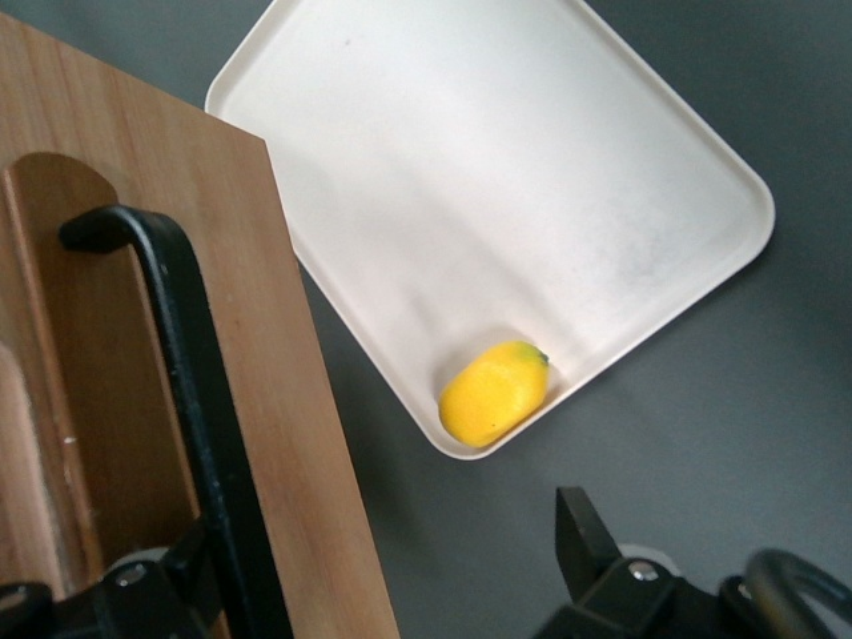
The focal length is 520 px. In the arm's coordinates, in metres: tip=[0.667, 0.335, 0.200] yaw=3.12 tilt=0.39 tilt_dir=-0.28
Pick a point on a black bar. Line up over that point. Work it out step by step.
Black bar: pixel (180, 385)
Spot straight below the gripper: (521, 396)
Gap right in the image ≈ -0.030 m
Gap up in the image ≈ 0.040 m
Image right, in the arm's axes = (cos(yaw), sin(yaw)) = (cos(3.12), sin(3.12)) = (-1.000, 0.022)
Image up, in the arm's axes = (-sin(yaw), cos(yaw)) = (-0.022, -1.000)
Move = gap right × image right + gap up × image up = -0.030 × (-1.000, 0.022) + 0.040 × (-0.022, -1.000) = (0.029, -0.041) m
Target = tip + move = (0.667, 0.335) + (0.029, -0.041) = (0.696, 0.294) m
Distance to move = √(0.029² + (-0.041)²) = 0.050 m
Lined up to begin with (within 0.02 m)? 0.050 ≥ 0.02, so no
